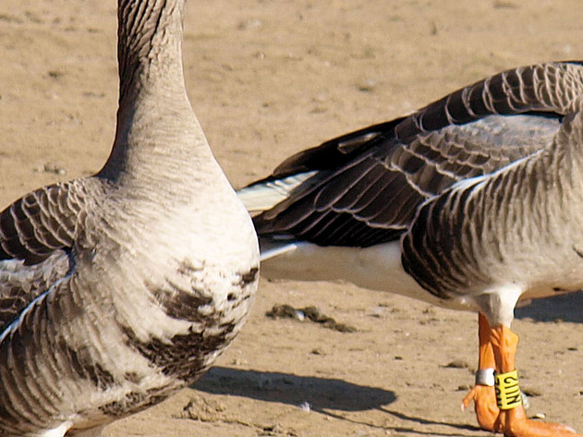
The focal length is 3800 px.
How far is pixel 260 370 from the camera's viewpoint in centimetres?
1913

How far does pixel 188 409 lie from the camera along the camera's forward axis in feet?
57.8

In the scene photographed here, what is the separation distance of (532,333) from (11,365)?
8.88 metres

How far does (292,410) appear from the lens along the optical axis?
17.9 meters

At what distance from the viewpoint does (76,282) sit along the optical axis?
1233cm

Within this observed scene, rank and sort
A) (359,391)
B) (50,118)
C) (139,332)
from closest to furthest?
(139,332) → (359,391) → (50,118)

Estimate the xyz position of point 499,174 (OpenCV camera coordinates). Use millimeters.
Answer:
(932, -199, 17054)

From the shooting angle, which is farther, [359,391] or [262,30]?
[262,30]

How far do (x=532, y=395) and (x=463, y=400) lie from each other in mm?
472

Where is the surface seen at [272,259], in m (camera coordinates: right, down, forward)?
(-0.09, 0.20, 18.50)

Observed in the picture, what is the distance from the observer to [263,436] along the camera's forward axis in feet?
56.2

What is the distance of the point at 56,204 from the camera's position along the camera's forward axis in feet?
42.2

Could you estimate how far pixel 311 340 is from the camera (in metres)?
20.2

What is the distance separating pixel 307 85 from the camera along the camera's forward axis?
2854cm

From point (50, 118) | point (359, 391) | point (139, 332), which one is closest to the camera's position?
point (139, 332)

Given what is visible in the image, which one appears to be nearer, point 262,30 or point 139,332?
point 139,332

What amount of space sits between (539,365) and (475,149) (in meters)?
2.78

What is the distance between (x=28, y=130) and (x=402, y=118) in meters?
7.53

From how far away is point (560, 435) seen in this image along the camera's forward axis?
56.1 feet

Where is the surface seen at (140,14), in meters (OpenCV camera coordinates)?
(-0.53, -0.72, 13.42)

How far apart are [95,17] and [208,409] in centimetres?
1365

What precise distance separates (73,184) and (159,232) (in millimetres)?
892

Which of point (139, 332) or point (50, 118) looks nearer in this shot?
point (139, 332)
